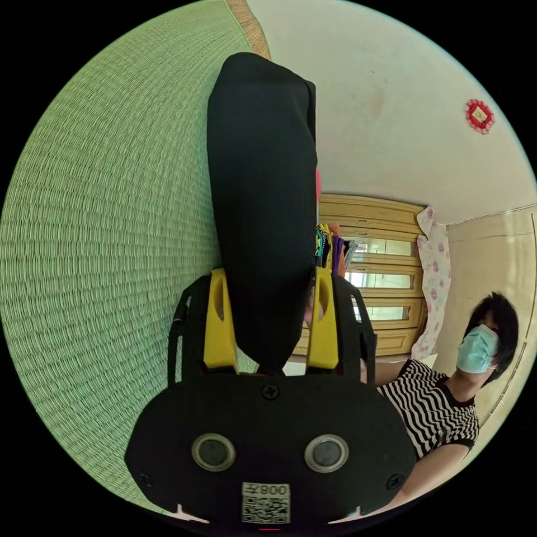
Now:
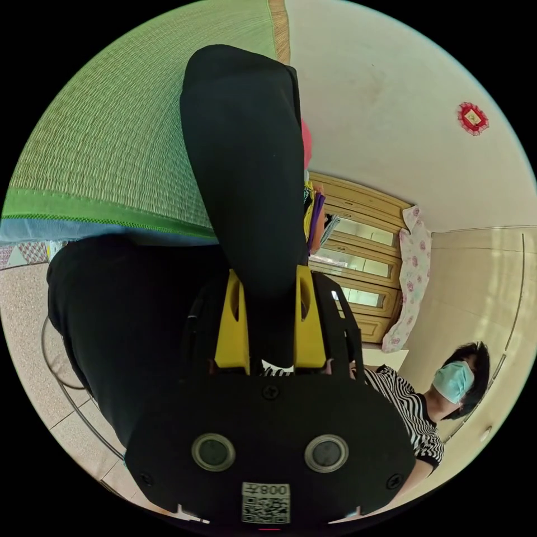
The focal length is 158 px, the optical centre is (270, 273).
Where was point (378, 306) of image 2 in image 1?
[404, 318]
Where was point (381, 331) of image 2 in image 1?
[409, 342]
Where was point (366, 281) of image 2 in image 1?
[389, 296]
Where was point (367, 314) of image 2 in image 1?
[393, 328]
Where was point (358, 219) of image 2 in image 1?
[374, 235]
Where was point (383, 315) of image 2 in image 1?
[410, 326]
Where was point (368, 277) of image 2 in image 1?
[391, 292]
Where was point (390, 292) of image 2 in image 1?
[414, 302]
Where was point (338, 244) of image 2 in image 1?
[358, 265]
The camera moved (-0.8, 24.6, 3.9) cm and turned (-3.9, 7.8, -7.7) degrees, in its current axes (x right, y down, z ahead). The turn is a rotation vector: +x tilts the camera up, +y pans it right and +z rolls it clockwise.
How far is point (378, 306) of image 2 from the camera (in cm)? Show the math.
Match in image 1: (404, 318)
Lens distortion: too large to triangulate
Depth ≈ 178.6 cm
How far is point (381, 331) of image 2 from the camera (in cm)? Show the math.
Match in image 1: (409, 342)
Lens distortion: too large to triangulate
Depth ≈ 177.0 cm
